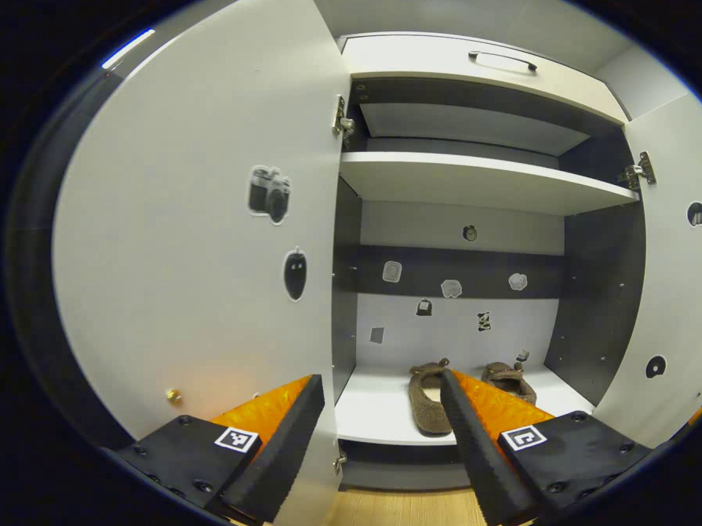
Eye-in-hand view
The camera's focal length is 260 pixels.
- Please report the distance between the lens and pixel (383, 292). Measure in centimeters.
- 54.3 centimeters, roughly.
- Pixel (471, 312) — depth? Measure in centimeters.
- Depth: 50.6 centimeters.
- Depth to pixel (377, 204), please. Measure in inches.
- About 21.0 inches from the camera.
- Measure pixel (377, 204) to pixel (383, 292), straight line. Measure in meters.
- Roughly 0.222 meters in a straight line.
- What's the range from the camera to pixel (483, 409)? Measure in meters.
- Around 0.084 meters.
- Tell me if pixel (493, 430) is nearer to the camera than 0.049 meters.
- no
